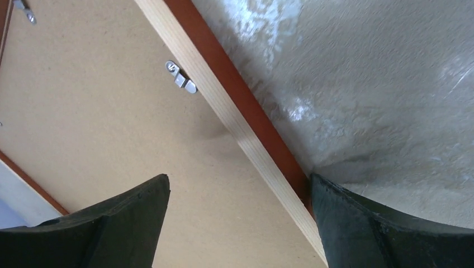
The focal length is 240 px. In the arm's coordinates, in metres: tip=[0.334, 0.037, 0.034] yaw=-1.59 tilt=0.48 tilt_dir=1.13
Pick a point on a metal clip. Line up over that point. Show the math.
Metal clip: pixel (176, 75)
Going straight down, the gripper lands at: (248, 164)
Offset right in the picture ~ -0.047 m
Offset up in the picture ~ 0.053 m
Picture right, in the arm's axes = (cos(yaw), sin(yaw)) = (cos(-1.59), sin(-1.59)) = (-0.019, -1.000)
Picture up, in the arm's axes = (-sin(yaw), cos(yaw)) = (1.000, -0.019)
Move = offset right * picture right + offset up * picture up = -0.047 * (-0.019, -1.000) + 0.053 * (1.000, -0.019) = (0.054, 0.046) m
Target = tip + move = (0.334, 0.037) + (0.054, 0.046) = (0.388, 0.083) m
Distance to move = sqrt(0.054**2 + 0.046**2) = 0.071 m
Lined up before the move (within 0.02 m)? 0.071 >= 0.02, so no
